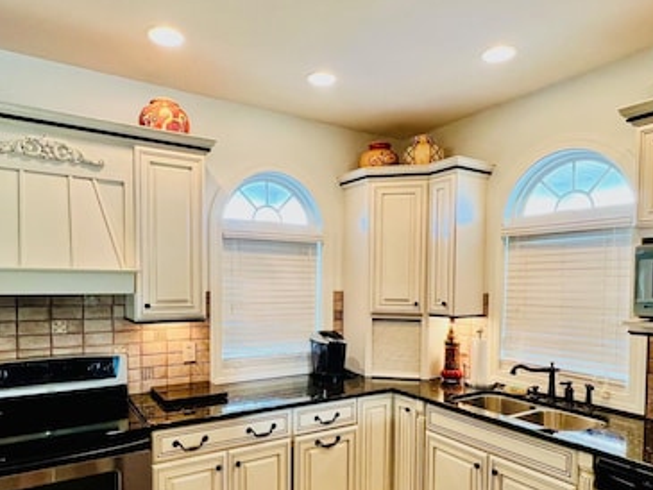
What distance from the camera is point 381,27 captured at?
2.40 m

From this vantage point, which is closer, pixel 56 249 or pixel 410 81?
pixel 56 249

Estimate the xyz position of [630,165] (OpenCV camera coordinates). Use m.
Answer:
(1.62, -0.40, 2.60)

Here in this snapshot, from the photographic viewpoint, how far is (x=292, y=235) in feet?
11.7

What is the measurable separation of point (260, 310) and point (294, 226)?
0.68 metres

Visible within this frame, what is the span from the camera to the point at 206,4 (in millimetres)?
2224

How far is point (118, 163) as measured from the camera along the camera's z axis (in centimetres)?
265

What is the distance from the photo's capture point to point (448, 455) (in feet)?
8.66

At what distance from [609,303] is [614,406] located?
578 millimetres

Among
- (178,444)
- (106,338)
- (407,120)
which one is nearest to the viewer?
(178,444)

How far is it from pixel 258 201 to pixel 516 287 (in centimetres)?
188

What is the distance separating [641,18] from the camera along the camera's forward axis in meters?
2.30

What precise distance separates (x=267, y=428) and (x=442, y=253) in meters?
1.65

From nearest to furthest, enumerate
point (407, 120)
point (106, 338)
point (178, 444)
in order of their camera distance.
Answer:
point (178, 444)
point (106, 338)
point (407, 120)

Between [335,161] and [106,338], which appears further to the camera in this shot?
[335,161]

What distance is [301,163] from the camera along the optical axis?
364 centimetres

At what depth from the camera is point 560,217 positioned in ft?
9.63

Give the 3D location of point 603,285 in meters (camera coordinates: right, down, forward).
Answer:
(1.59, 0.25, 2.72)

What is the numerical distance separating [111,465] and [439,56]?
2.62 meters

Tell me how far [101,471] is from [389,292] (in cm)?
214

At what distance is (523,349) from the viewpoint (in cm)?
307

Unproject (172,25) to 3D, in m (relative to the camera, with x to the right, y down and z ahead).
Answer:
(-0.72, -1.01, 2.40)

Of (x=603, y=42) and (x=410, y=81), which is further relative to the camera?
(x=410, y=81)
